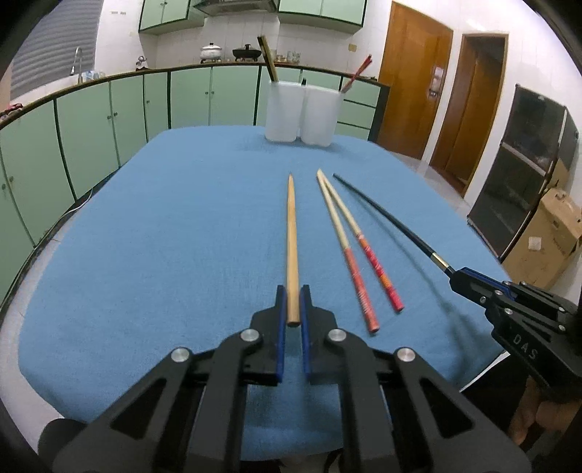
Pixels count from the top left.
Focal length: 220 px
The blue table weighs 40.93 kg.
Question: Along the viewing direction, how far away is the spot at (436, 173) (cm)? No need to be exact. Don't use digits.
Answer: two hundred twenty-eight centimetres

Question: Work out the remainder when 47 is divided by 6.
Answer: The remainder is 5.

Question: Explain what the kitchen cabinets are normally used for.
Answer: They are normally used for storing dishes, food and other kitchen items.

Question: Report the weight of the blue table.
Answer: The blue table weighs 40.93 kg.

Question: Depth to the spot at (263, 71), please. Answer in cm. No need to be exact. Don't use digits.
Answer: one hundred fifty-eight centimetres

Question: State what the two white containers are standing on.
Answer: On the blue table.

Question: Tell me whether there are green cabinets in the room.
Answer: Yes, there are green cabinets in the room.

Question: From the camera's point of view, which is nearer: the spot at (409, 99) or the counter at (164, 226)?
Answer: the counter at (164, 226)

